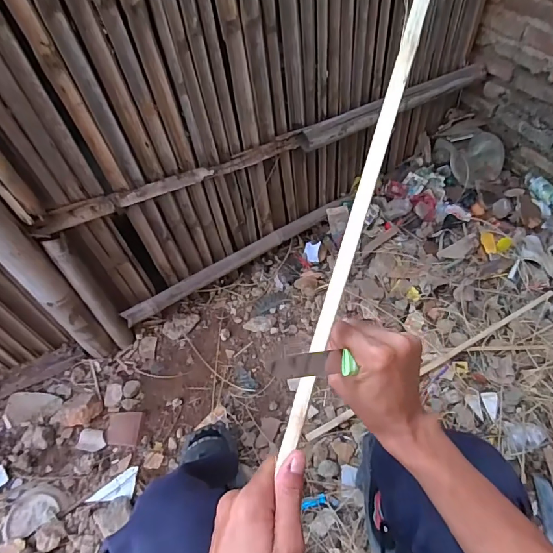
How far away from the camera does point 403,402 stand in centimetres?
34.5

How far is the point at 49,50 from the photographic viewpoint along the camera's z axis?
77.6cm

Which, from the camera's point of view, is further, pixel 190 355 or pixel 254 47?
pixel 190 355

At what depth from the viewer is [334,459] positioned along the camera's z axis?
3.097ft

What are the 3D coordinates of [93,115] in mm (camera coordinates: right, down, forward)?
(-357, -316, 869)

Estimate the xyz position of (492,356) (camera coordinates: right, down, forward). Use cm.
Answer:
(61.0, 22.5, 104.7)

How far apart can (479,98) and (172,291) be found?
54.03 inches

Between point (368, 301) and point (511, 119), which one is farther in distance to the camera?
point (511, 119)

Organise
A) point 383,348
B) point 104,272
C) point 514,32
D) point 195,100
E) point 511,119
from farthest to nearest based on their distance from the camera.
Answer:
point 511,119 → point 514,32 → point 104,272 → point 195,100 → point 383,348

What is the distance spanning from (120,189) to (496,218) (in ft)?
3.878

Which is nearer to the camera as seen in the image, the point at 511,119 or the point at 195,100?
the point at 195,100

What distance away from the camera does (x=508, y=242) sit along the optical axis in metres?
1.276

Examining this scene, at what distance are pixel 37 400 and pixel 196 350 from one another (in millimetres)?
432

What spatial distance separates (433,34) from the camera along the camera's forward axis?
1.244 metres

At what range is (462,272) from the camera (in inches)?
47.81

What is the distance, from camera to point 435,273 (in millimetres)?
1232

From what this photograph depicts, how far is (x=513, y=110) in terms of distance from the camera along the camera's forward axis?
144.9 cm

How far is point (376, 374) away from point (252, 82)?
34.93 inches

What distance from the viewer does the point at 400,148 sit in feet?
5.017

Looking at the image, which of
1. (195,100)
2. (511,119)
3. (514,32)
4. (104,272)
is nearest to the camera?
(195,100)

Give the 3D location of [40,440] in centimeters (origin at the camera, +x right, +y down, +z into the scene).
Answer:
(-59.0, 42.3, 106.9)

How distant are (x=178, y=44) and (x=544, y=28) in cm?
116.2

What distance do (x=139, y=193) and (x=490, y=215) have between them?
3.735 ft
